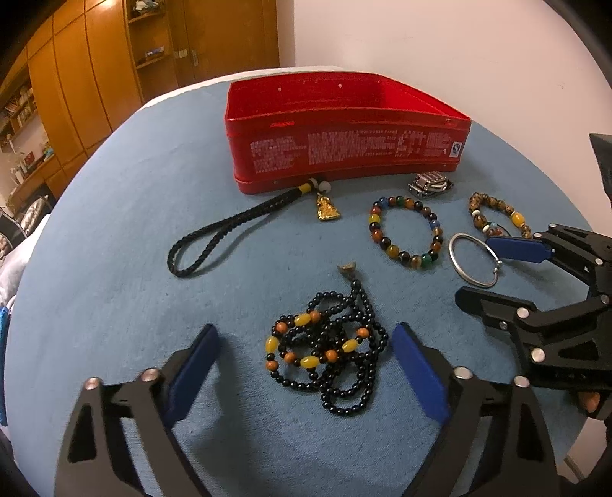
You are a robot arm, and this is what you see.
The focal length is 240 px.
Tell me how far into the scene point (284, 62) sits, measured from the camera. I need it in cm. About 174.8 cm
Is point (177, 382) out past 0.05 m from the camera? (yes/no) Yes
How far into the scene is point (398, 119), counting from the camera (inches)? About 6.3 in
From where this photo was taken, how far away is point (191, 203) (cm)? About 18.6 cm
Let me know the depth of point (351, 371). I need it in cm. About 10.2 cm
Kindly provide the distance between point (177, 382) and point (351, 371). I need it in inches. About 3.0 in
